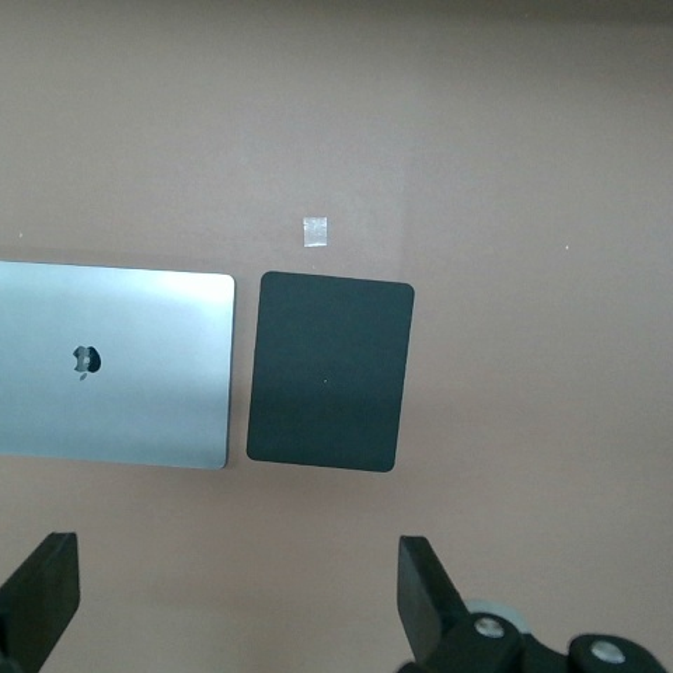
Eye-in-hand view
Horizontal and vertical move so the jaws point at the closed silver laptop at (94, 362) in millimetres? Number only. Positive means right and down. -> -180, -5
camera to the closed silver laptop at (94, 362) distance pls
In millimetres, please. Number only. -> 574
